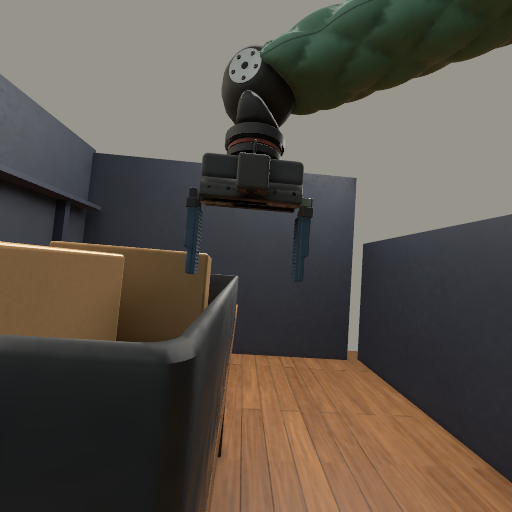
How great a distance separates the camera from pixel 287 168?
25.4cm

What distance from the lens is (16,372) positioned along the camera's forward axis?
0.272ft

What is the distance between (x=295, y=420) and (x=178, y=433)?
6.023 ft

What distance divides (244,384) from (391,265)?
1.779 m

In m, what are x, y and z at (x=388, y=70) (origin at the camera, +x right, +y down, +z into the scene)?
(0.127, -0.177, 0.224)

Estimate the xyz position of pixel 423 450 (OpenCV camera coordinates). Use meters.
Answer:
(0.988, 1.148, 1.386)

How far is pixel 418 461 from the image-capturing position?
1.299 meters

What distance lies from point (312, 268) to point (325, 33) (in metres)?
2.684

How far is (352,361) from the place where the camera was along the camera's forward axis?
2.744 meters

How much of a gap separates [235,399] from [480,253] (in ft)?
6.303

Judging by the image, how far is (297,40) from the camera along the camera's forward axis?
0.222 metres

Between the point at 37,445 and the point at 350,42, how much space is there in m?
0.332

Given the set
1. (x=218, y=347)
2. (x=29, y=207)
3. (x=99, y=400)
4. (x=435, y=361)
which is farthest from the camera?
(x=29, y=207)

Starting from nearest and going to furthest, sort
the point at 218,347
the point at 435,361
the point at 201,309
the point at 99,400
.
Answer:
the point at 99,400 < the point at 218,347 < the point at 201,309 < the point at 435,361

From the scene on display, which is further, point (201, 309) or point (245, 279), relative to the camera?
point (245, 279)

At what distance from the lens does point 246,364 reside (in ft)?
7.977

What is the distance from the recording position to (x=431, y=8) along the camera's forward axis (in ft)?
0.622

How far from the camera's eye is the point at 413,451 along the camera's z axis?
1.372 meters

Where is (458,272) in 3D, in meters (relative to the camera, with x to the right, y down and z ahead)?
(1.372, 0.112, 1.592)

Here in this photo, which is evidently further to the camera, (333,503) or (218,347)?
(333,503)

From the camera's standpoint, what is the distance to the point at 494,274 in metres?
1.363

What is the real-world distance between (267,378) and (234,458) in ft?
3.138
